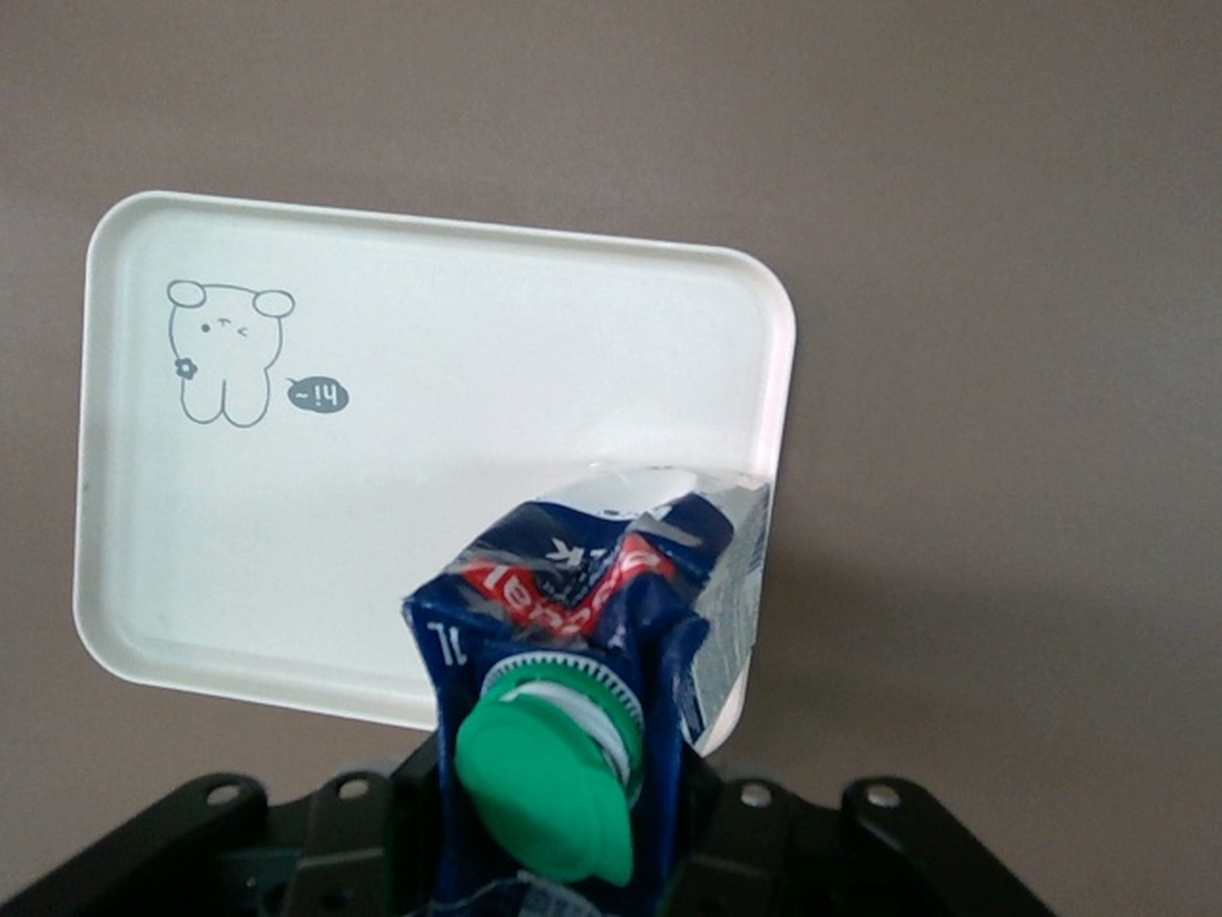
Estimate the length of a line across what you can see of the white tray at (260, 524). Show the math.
Actual span ≈ 22.5 cm
Opposite edges: (399, 723), (448, 223)
Apparent span = √((448 - 399)² + (723 - 223)²) = 502 px
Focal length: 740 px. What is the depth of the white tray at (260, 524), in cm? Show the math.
Depth = focal length × actual span / apparent span = 740 × 22.5 / 502 = 33.2 cm
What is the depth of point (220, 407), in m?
0.34
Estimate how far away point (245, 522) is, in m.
0.34
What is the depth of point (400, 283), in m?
0.32
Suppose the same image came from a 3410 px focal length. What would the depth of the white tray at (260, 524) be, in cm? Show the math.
Depth = focal length × actual span / apparent span = 3410 × 22.5 / 502 = 152.8 cm
